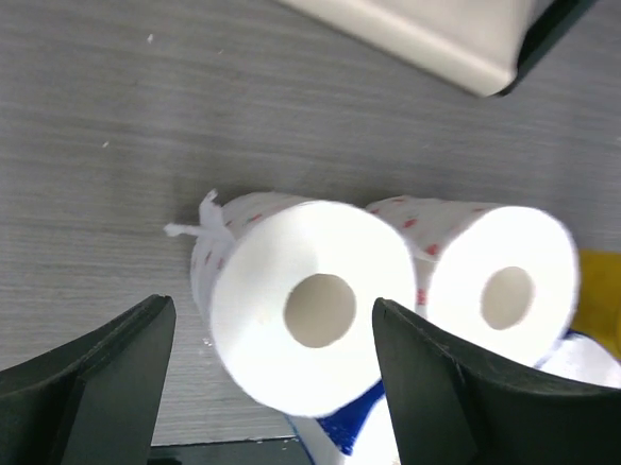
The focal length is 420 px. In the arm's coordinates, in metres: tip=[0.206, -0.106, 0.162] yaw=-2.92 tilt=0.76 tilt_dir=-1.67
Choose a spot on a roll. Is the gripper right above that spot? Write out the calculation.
Roll: pixel (291, 271)
Going straight down, the gripper lands at: (245, 282)
Offset right in the picture ≈ 0.022 m
Offset up in the picture ≈ 0.003 m
Picture right, in the arm's axes = (cos(yaw), sin(yaw)) = (cos(-2.92), sin(-2.92)) = (-0.976, -0.220)
Picture up, in the arm's axes = (-sin(yaw), cos(yaw)) = (0.220, -0.976)
Move = offset right · picture right + offset up · picture up = 0.022 · (-0.976, -0.220) + 0.003 · (0.220, -0.976) = (-0.021, -0.008) m
Target = tip + move = (0.206, -0.106) + (-0.021, -0.008) = (0.185, -0.114) m
Distance to move = √((-0.021)² + (-0.008)²) = 0.022 m
Lined up (within 0.02 m)? 0.022 ≥ 0.02, so no
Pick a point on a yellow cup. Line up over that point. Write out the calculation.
Yellow cup: pixel (598, 313)
Going straight down, the gripper lands at: (245, 282)
Offset right in the picture ≈ 0.294 m
Offset up in the picture ≈ -0.055 m
Picture right, in the arm's axes = (cos(yaw), sin(yaw)) = (cos(-2.92), sin(-2.92)) = (-0.976, -0.220)
Picture up, in the arm's axes = (-sin(yaw), cos(yaw)) = (0.220, -0.976)
Move = offset right · picture right + offset up · picture up = 0.294 · (-0.976, -0.220) + (-0.055) · (0.220, -0.976) = (-0.299, -0.011) m
Target = tip + move = (0.206, -0.106) + (-0.299, -0.011) = (-0.093, -0.117) m
Distance to move = √((-0.299)² + (-0.011)²) = 0.299 m
Lined up to begin with (within 0.02 m)? 0.299 ≥ 0.02, so no
